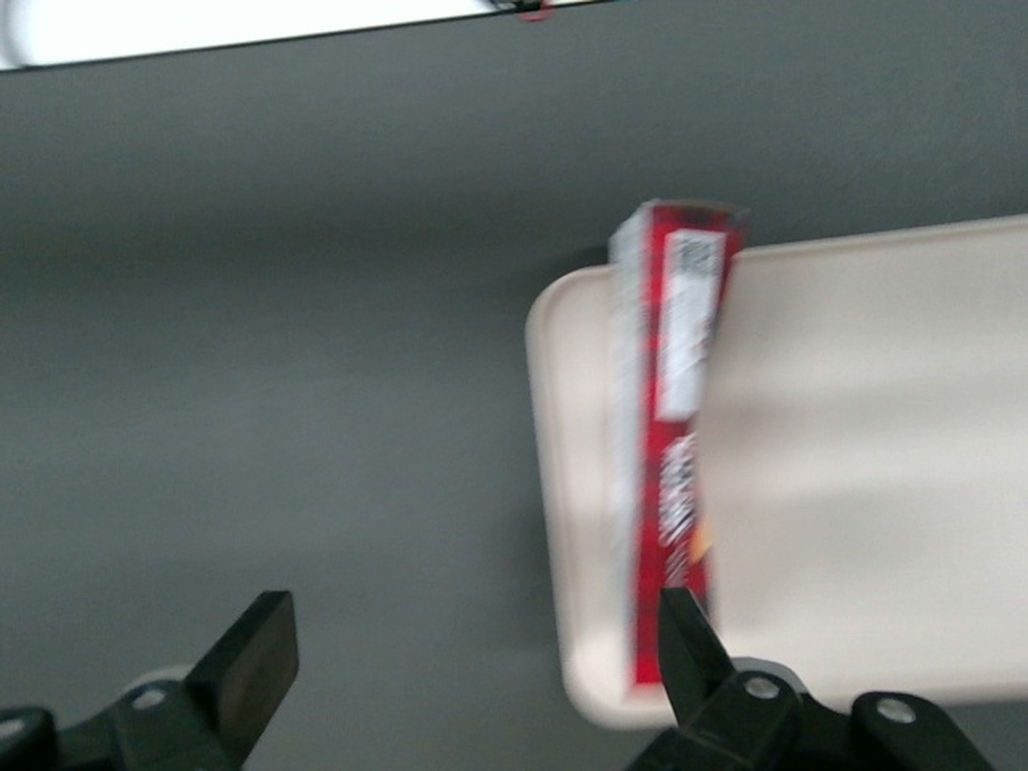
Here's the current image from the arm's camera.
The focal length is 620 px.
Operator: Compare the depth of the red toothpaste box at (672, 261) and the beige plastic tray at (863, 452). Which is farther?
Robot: beige plastic tray
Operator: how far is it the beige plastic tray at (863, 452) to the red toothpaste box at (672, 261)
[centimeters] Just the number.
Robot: 18
